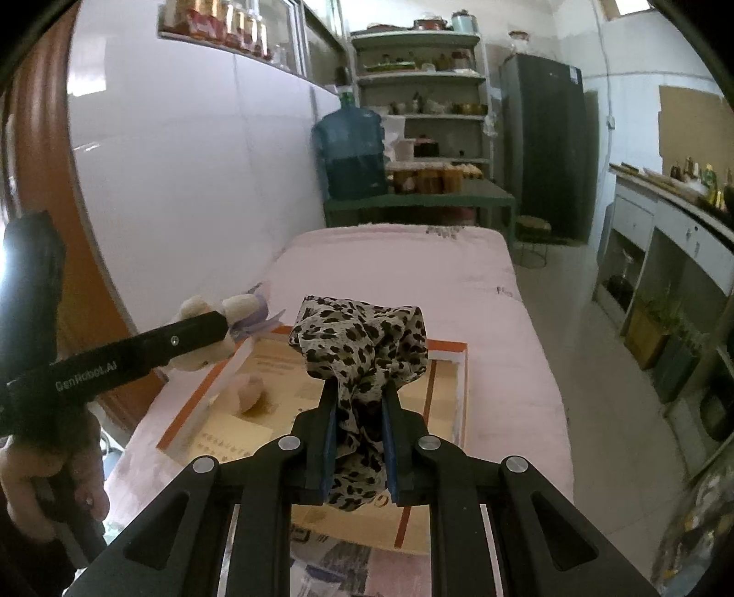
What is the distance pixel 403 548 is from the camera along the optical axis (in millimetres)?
167

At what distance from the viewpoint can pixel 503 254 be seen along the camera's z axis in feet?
1.840

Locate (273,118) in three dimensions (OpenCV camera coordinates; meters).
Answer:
(-0.259, -0.565, 0.648)

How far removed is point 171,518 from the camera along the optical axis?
43 mm

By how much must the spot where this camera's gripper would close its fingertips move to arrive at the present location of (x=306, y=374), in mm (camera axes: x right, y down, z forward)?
(-69, 38, 206)

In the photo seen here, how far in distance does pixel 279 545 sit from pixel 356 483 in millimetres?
69

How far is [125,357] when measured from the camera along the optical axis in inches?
3.49

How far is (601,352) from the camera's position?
913 mm

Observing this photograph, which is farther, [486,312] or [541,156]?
[541,156]

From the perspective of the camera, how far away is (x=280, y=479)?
0.205ft

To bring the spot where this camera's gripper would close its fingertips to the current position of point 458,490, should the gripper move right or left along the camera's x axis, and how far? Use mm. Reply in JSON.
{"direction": "right", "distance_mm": 22}

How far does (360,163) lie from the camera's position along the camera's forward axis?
1062 mm

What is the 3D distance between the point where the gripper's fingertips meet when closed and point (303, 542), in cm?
17.2

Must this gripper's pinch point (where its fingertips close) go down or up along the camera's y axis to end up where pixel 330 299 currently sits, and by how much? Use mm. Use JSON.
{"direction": "up", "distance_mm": 43}

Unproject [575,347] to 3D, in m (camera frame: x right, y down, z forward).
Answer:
(0.932, 0.146, 0.975)

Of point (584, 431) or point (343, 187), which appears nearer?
point (584, 431)

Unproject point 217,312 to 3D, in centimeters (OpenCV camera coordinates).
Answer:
(-8.8, -0.1, 15.6)

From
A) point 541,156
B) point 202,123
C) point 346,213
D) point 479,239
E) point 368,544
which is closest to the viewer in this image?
point 368,544

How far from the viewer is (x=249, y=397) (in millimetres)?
279

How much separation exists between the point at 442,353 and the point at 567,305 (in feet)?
4.368

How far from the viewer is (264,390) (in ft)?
1.051

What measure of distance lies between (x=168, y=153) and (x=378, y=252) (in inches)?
18.18

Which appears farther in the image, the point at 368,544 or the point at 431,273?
the point at 431,273

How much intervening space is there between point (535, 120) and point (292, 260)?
1.966m

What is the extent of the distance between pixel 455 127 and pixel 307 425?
243.5 cm

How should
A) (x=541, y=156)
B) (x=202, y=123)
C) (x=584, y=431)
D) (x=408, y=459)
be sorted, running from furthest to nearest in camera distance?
1. (x=541, y=156)
2. (x=584, y=431)
3. (x=202, y=123)
4. (x=408, y=459)

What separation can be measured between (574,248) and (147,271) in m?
2.483
